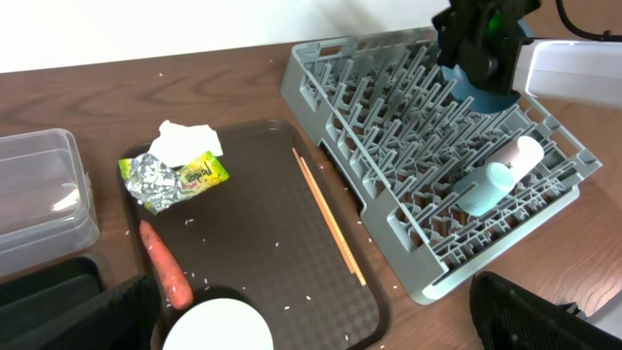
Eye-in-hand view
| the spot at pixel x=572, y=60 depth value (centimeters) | 31 |
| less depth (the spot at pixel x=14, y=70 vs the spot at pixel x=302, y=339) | spot at pixel x=302, y=339 |
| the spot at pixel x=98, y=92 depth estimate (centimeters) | 57 |
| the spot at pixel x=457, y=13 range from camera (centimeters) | 39 |
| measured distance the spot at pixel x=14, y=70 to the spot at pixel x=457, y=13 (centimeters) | 69 |
